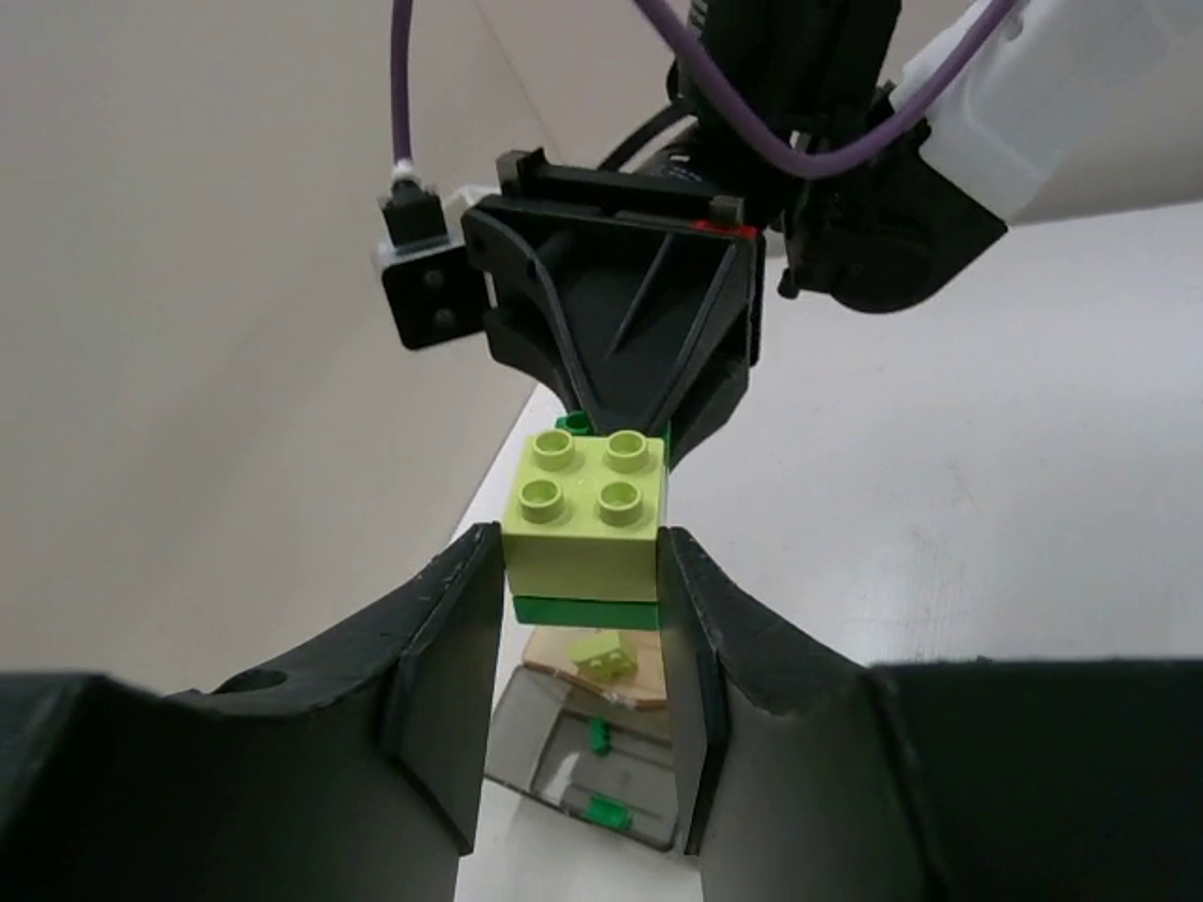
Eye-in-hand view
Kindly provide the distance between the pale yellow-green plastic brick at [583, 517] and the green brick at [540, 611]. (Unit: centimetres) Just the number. 2.9
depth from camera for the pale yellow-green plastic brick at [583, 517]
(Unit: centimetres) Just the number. 14.2
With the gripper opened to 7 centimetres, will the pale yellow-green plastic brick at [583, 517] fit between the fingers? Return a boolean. true
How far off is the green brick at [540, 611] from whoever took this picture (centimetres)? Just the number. 15.9
